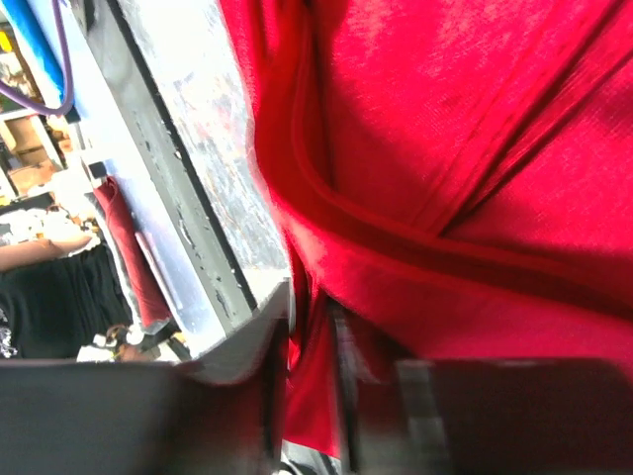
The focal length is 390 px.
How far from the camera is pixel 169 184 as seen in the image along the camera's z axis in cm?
32.0

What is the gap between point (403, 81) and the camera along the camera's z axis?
79mm

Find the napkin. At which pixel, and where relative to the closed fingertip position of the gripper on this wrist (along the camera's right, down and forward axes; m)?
(455, 148), offset (0.029, -0.038, -0.074)

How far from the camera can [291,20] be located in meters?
0.093

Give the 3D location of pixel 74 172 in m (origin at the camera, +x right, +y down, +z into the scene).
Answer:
(-0.528, -0.145, 0.842)

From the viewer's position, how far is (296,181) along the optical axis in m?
0.092

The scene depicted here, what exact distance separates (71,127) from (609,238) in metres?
0.844

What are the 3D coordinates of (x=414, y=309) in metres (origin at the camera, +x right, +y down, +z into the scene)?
(0.023, 0.016, 0.087)

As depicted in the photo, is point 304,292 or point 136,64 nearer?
point 304,292

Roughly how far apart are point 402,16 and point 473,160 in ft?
0.105

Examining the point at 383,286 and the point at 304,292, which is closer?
the point at 383,286

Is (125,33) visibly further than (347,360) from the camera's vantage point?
Yes

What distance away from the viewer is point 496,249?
78mm

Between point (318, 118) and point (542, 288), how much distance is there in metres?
0.063

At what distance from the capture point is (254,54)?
97 millimetres

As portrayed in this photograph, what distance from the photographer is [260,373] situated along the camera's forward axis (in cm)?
6.9

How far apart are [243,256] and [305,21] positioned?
0.168 meters

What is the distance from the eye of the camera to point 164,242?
47.0cm
